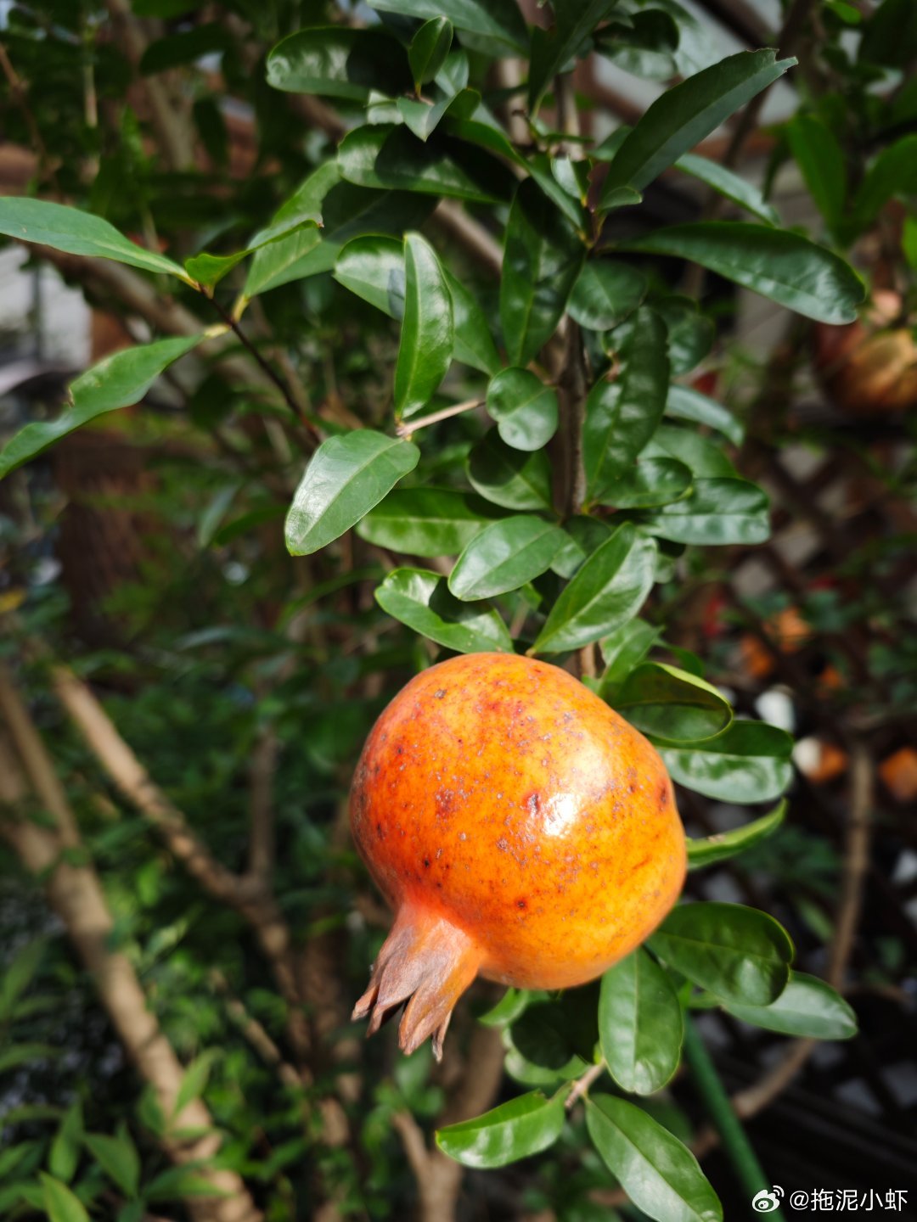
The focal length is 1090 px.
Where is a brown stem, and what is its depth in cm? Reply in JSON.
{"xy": [436, 417], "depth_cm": 24.6}
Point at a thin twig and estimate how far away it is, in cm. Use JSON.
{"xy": [267, 369], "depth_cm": 25.8}
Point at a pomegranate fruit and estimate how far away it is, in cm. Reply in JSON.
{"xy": [508, 838], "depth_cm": 21.8}
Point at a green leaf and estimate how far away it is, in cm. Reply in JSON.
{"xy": [767, 266], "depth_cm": 26.1}
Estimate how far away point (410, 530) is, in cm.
27.3
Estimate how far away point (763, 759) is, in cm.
27.6
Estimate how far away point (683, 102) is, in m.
0.237
